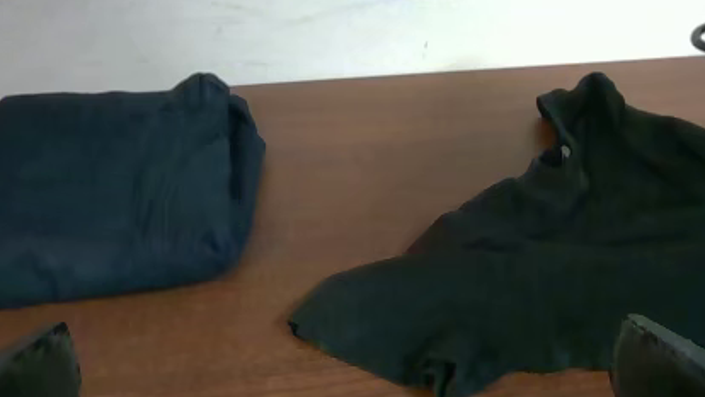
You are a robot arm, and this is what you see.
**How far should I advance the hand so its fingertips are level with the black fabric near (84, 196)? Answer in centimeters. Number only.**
25.0

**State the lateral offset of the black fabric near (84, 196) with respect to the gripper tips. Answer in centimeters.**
17.9 left

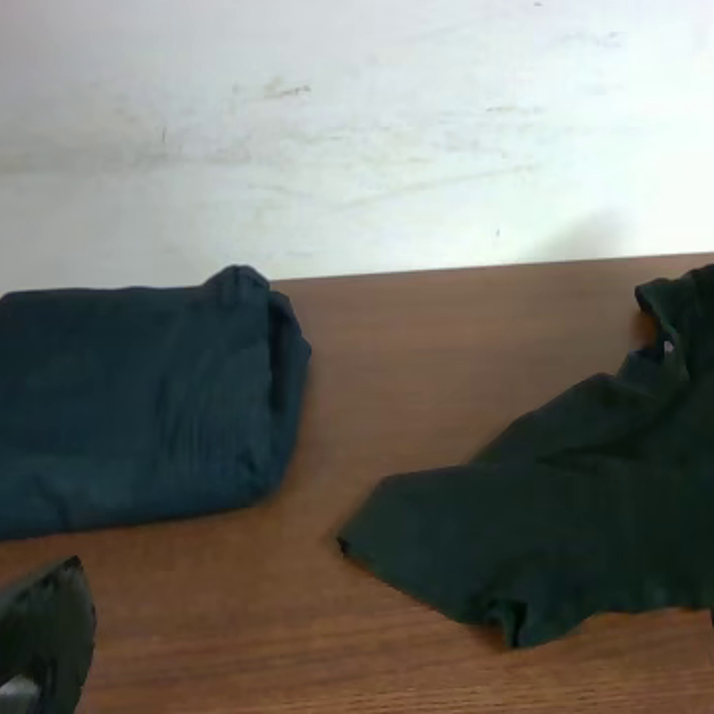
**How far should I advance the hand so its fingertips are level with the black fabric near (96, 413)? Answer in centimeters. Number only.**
24.6

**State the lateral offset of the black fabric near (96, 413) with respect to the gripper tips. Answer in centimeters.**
18.0 left

